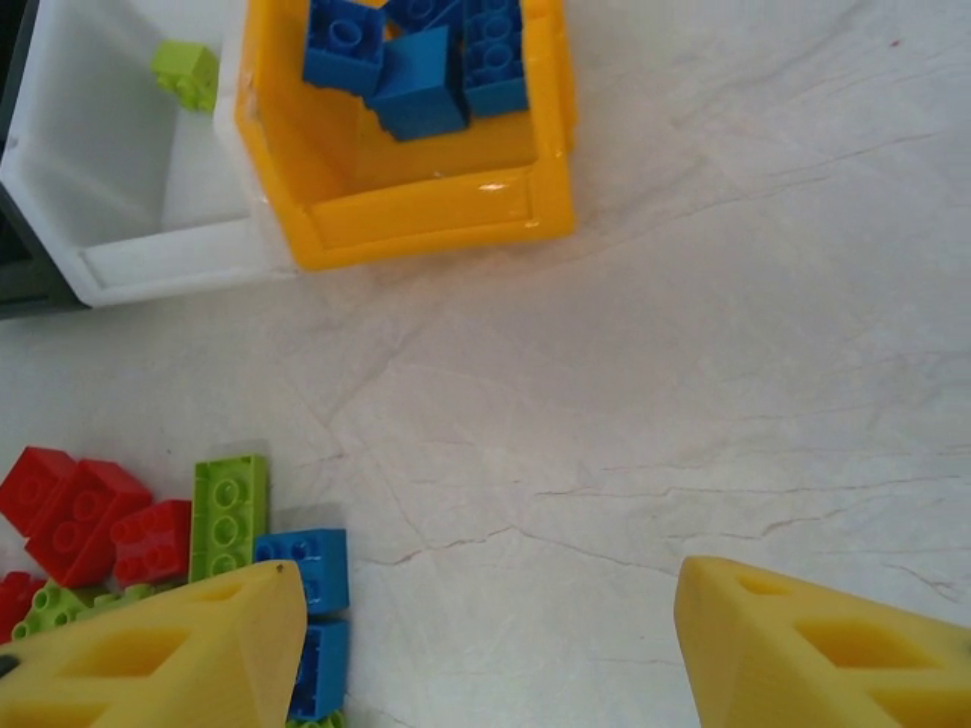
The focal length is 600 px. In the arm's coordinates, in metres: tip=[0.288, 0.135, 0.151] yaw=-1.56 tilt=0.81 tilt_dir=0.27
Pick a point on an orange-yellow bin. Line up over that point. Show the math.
Orange-yellow bin: pixel (427, 213)
Going straight down, the gripper lands at: (588, 571)
Gap right in the image: about -0.049 m
Gap up in the image: about 0.136 m
Image right, in the arm's axes = (cos(yaw), sin(yaw)) = (cos(-1.56), sin(-1.56)) = (0.011, -1.000)
Image up, in the arm's axes = (-sin(yaw), cos(yaw)) = (1.000, 0.011)
Move = gap right * image right + gap up * image up = -0.049 * (0.011, -1.000) + 0.136 * (1.000, 0.011) = (0.135, 0.050) m
Goal = tip + move = (0.288, 0.135) + (0.135, 0.050) = (0.423, 0.185) m
Length of the move = sqrt(0.135^2 + 0.050^2) = 0.144 m
Lined up before moving (within 0.02 m)? 0.144 >= 0.02, so no
